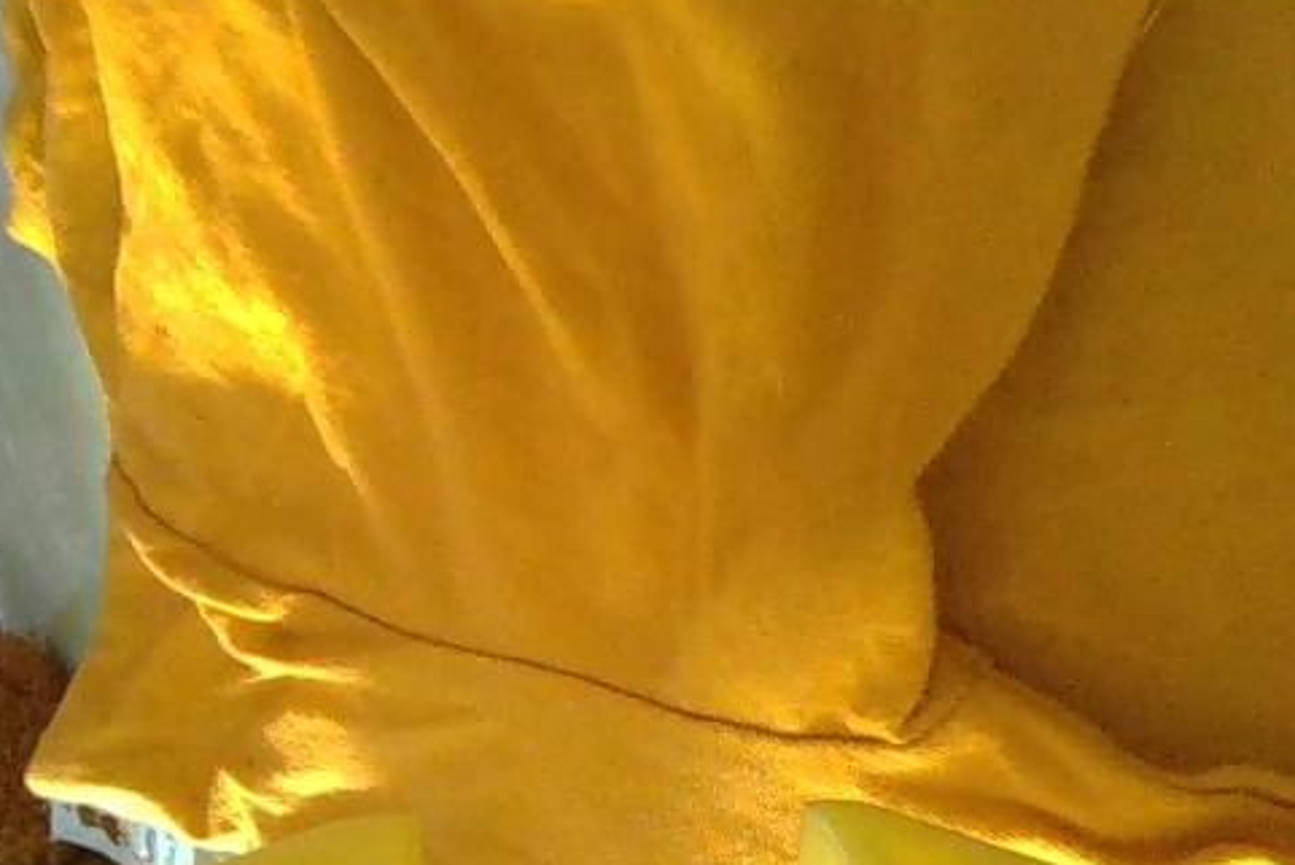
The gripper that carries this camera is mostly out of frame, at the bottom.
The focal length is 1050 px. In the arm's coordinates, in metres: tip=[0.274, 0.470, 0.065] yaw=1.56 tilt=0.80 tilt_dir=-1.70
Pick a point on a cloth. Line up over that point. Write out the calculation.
Cloth: pixel (550, 198)
Going straight down, the gripper lands at: (834, 694)
Error right in the image ≈ -0.043 m
Error up in the image ≈ 0.051 m
Image right, in the arm's axes = (cos(yaw), sin(yaw)) = (cos(1.56), sin(1.56)) = (0.011, 1.000)
Image up, in the arm's axes = (-sin(yaw), cos(yaw)) = (-1.000, 0.011)
Move = error right * image right + error up * image up = -0.043 * (0.011, 1.000) + 0.051 * (-1.000, 0.011) = (-0.051, -0.042) m
Goal = tip + move = (0.274, 0.470) + (-0.051, -0.042) = (0.223, 0.428) m
Distance to move = sqrt((-0.051)^2 + (-0.042)^2) = 0.066 m
Already lined up (within 0.02 m)? 0.066 >= 0.02, so no
